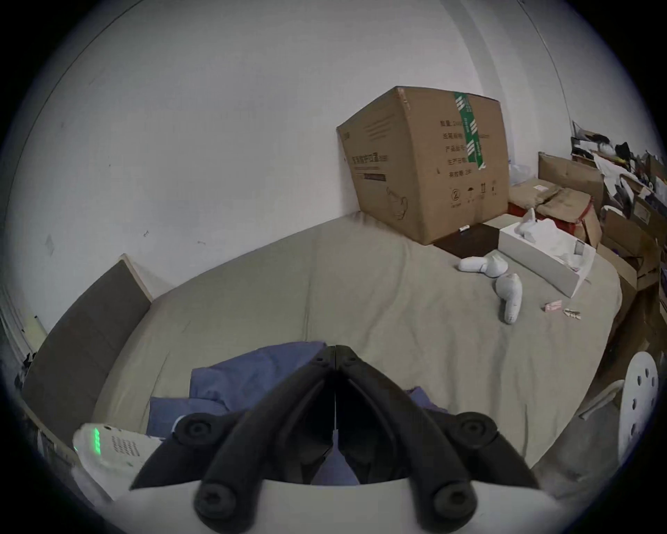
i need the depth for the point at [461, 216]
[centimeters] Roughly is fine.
58 centimeters from the camera.
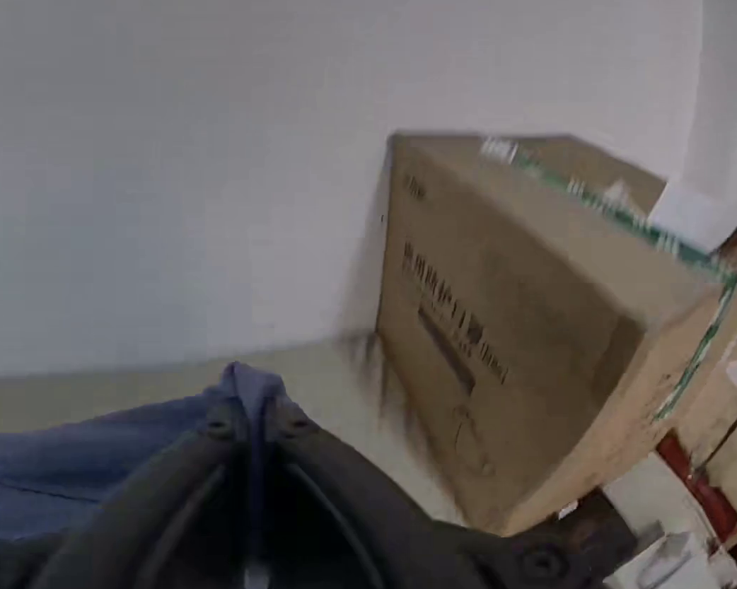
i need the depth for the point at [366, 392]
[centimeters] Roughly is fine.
91 centimeters from the camera.
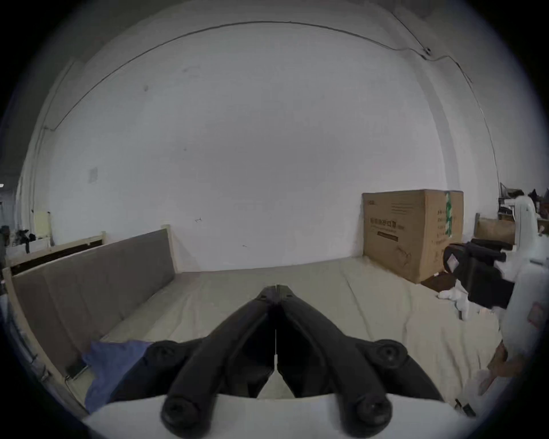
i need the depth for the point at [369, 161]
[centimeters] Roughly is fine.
110 centimeters from the camera.
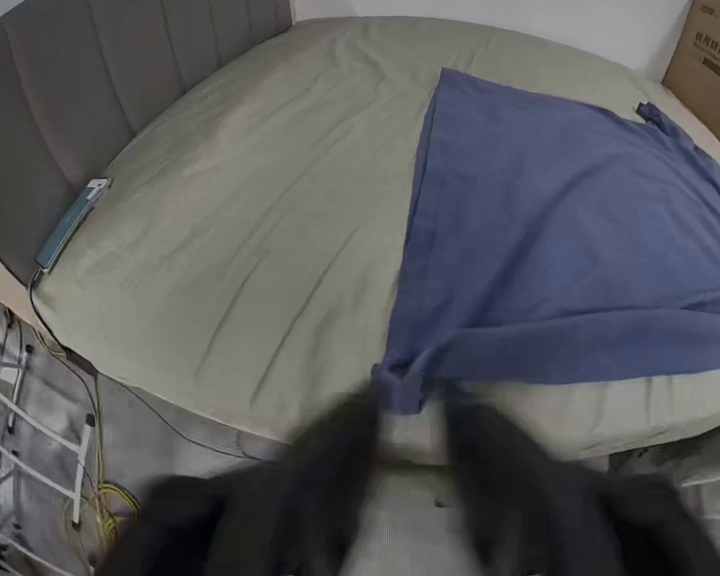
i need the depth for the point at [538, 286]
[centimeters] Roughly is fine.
20 centimeters from the camera.
